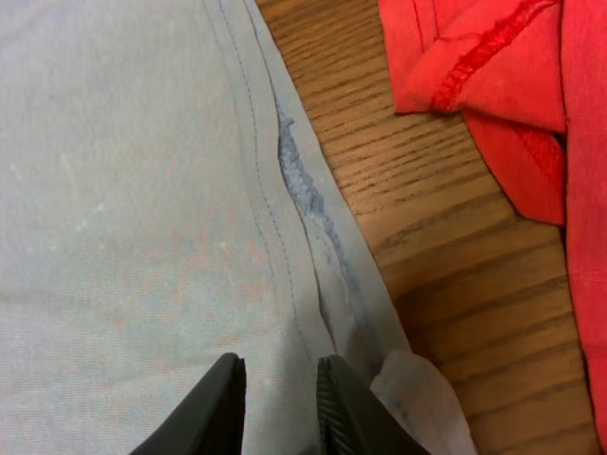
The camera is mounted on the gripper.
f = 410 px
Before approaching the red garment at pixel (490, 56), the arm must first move 6.5 cm right and 6.7 cm up.
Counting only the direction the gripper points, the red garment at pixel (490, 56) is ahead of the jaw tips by 6.5 cm.
